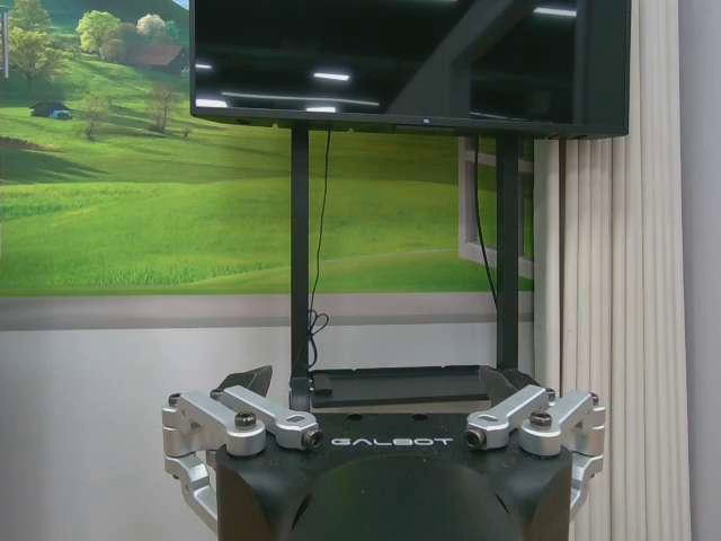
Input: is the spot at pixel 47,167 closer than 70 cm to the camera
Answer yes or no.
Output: no
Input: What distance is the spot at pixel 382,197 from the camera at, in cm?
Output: approximately 117.1 cm
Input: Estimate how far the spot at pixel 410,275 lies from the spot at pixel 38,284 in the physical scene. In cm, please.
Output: approximately 94.2 cm
